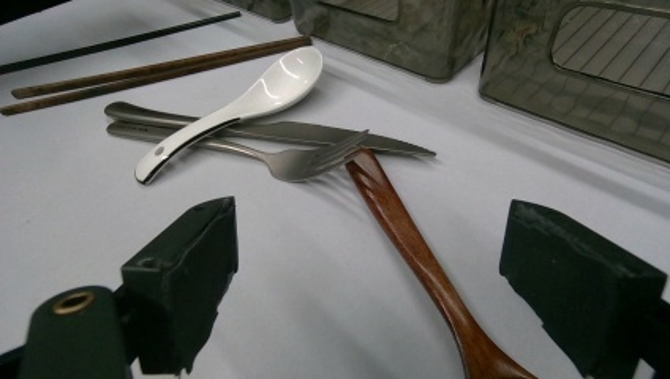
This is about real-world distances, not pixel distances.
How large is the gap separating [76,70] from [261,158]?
0.240 m

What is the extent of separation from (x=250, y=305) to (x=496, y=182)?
12.4 centimetres

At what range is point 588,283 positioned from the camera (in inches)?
2.60

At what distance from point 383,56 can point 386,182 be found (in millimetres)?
112

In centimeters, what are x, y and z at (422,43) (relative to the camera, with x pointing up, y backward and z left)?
(8.9, -20.9, -5.4)

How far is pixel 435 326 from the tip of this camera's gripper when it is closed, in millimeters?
53

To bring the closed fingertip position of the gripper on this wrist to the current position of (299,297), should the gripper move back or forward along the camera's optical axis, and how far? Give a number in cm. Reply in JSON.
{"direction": "forward", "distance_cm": 2.7}

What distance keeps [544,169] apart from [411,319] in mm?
99

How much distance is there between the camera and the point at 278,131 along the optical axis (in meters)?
0.202

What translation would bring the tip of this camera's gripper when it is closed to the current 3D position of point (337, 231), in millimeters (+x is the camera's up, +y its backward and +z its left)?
(-13, -45, 8)

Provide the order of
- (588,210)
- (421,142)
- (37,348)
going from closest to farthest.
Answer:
1. (37,348)
2. (588,210)
3. (421,142)

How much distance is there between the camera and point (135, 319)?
0.061 m

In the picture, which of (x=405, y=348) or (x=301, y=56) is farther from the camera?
(x=301, y=56)

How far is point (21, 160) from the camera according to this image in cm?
22.9

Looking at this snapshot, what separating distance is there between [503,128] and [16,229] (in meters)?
0.271

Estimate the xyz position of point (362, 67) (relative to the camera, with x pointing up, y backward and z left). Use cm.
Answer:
(8.6, -24.2, -2.0)

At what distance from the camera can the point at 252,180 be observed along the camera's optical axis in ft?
0.611

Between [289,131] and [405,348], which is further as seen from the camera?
[289,131]

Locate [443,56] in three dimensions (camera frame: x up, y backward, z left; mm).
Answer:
(81, -207, -66)

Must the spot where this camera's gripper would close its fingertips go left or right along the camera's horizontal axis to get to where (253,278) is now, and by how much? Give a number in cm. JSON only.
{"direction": "left", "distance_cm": 4.4}

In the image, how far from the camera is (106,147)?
0.225 m

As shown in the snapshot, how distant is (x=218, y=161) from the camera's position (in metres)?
0.200

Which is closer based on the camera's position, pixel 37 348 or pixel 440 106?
pixel 37 348

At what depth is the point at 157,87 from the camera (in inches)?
10.54

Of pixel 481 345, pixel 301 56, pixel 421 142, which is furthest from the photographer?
pixel 301 56

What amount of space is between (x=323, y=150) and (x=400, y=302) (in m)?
0.089

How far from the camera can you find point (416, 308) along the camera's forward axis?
13.0 centimetres
